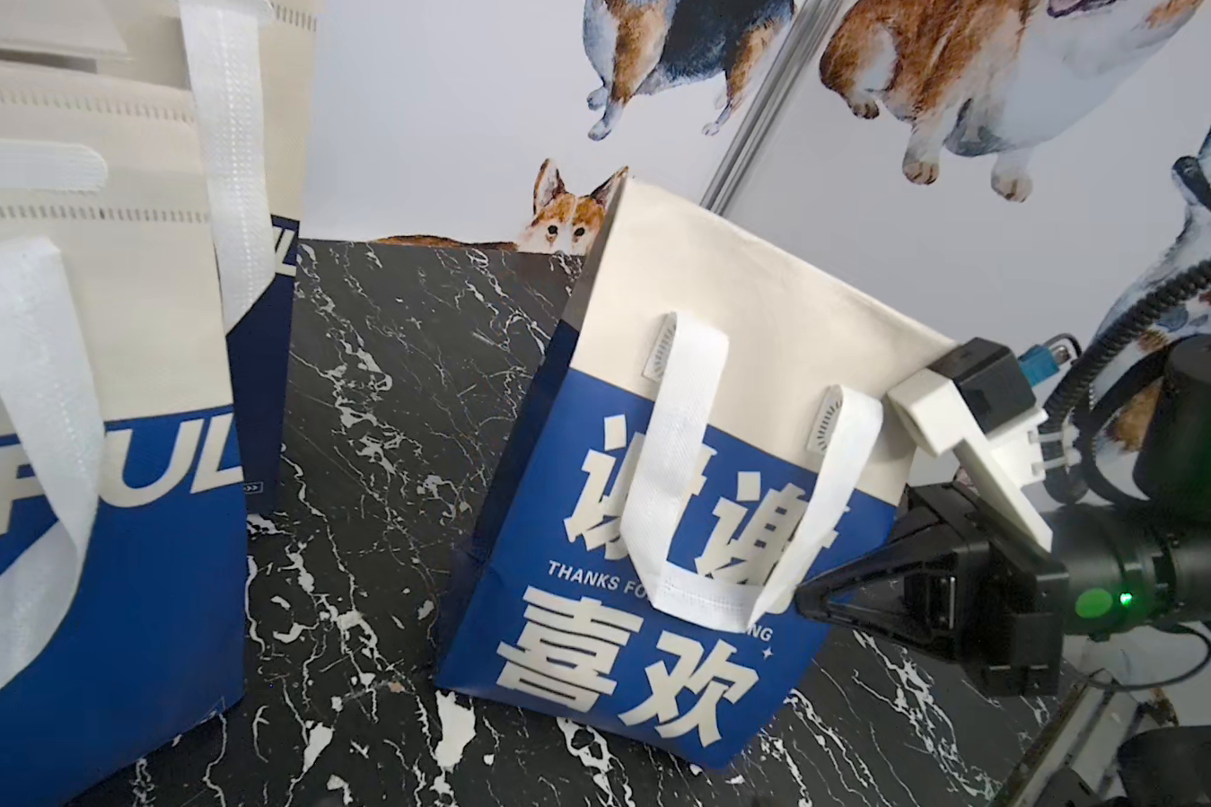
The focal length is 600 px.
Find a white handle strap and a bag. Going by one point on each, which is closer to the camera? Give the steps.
White handle strap: pixel (227, 13), depth ≈ 20.9 cm
Bag: pixel (706, 459), depth ≈ 27.0 cm
Depths: 20.9 < 27.0
Answer: white handle strap
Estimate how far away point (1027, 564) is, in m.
0.26
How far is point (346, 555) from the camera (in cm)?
38.2
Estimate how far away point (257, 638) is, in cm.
32.9
